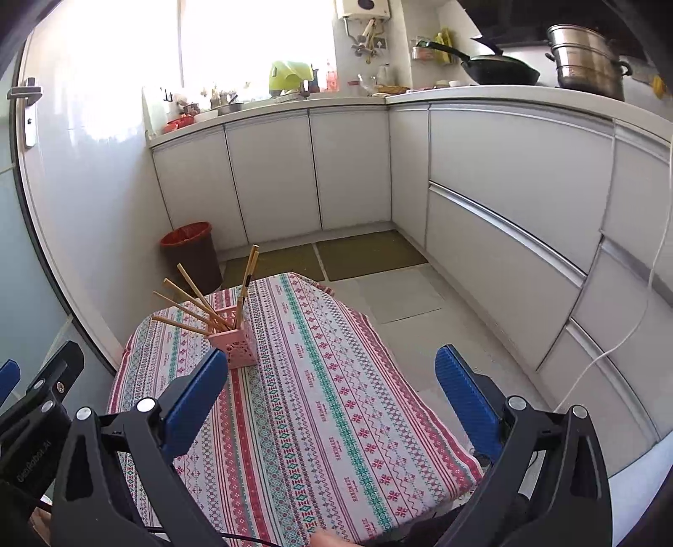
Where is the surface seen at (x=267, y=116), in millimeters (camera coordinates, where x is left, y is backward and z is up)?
(299, -1009, 750)

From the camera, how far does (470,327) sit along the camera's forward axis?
0.829m

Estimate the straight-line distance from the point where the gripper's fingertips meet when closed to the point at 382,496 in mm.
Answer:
296

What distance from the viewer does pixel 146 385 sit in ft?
1.393

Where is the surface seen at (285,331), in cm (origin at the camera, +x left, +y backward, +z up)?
(10.2, -54.9, -11.5)

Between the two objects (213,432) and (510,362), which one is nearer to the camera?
(213,432)

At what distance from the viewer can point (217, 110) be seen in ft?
3.668

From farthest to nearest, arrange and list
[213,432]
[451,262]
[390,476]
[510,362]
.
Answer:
[451,262]
[510,362]
[213,432]
[390,476]

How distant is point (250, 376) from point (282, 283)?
289 mm

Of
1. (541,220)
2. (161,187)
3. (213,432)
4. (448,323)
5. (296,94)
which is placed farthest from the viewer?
(296,94)

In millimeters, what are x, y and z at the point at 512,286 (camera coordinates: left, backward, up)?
(-517, -617, -23)

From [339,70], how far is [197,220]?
1.344 meters

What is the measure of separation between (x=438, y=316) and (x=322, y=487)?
0.756 meters

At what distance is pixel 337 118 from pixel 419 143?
42.5cm

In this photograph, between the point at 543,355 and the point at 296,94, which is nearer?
the point at 543,355

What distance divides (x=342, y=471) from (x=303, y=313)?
364 millimetres

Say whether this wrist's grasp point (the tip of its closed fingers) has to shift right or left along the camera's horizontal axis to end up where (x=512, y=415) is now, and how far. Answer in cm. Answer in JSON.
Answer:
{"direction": "right", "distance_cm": 5.4}

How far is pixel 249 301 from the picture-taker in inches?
24.93

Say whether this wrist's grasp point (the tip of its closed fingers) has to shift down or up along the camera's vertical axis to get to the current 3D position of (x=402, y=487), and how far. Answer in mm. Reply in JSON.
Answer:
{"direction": "down", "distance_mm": 252}

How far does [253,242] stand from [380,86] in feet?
3.806

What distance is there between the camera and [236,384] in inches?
17.24

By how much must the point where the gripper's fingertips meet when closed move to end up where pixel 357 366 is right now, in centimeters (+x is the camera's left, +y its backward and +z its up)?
(-4.5, -32.5, -12.5)

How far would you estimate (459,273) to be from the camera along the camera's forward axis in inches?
34.91

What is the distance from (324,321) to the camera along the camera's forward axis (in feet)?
1.864

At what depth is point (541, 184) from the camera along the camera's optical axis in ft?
1.398

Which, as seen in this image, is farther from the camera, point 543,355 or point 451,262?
point 451,262

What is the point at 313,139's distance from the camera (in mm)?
1116
